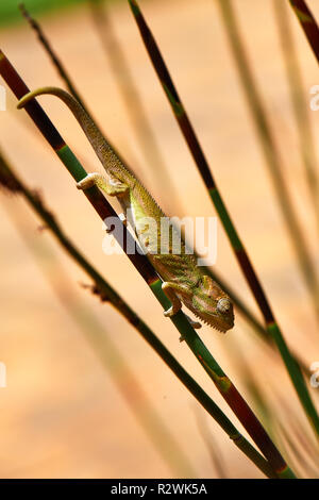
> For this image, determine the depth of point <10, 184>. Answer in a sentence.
The distance from the camera to point <10, 184> comes out to 389 mm.
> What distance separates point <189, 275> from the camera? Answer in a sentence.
The distance between the lens and point <189, 275> is 517 mm.
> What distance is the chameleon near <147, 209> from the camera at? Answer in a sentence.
The chameleon near <147, 209> sits 503 mm from the camera.
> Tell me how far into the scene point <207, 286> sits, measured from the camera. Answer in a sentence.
The distance between the lens and point <207, 286> is 515 mm.
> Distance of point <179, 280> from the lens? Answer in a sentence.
Point <179, 280> is at a depth of 513 mm.
